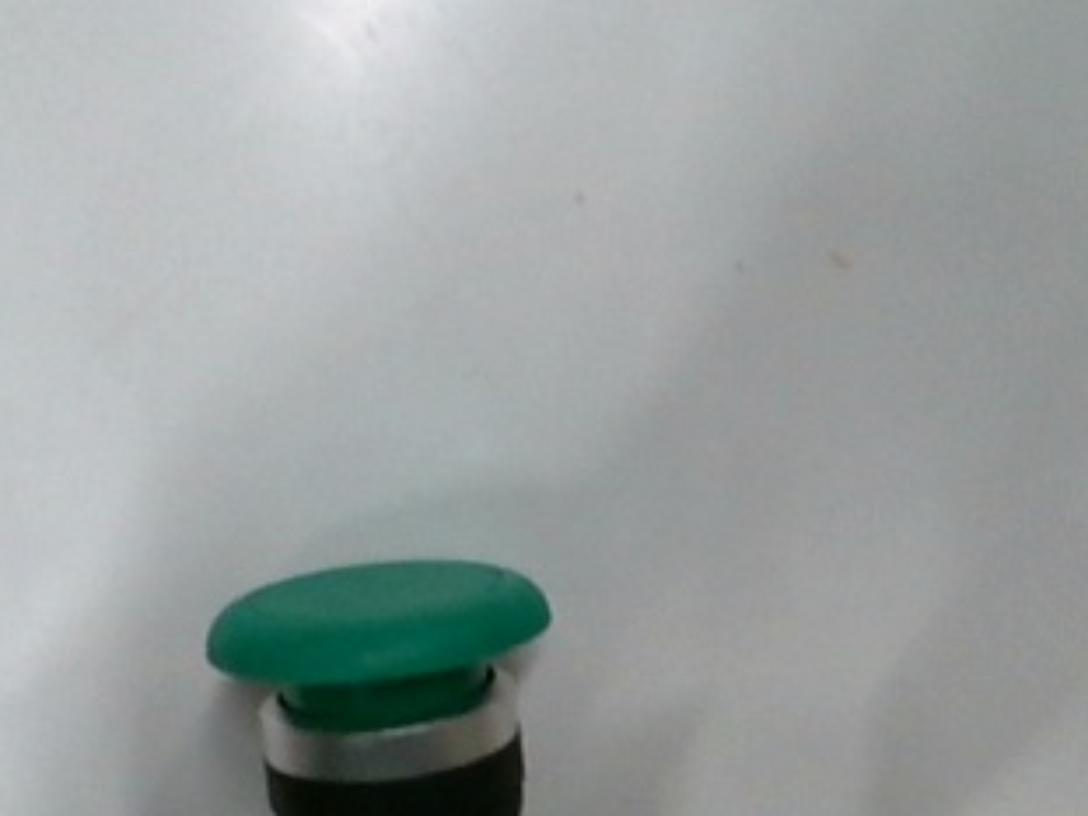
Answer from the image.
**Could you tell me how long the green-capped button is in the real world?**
approx. 1.5 in

